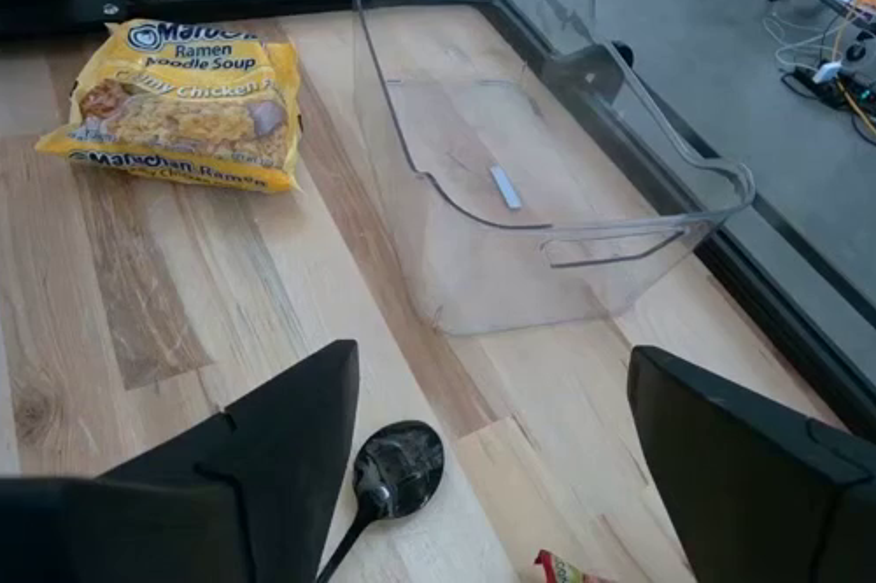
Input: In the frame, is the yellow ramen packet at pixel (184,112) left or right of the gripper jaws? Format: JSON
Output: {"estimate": "left"}
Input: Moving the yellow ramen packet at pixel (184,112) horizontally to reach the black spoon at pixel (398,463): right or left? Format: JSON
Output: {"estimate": "right"}
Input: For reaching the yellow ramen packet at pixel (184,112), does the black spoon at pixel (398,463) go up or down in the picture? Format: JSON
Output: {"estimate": "up"}
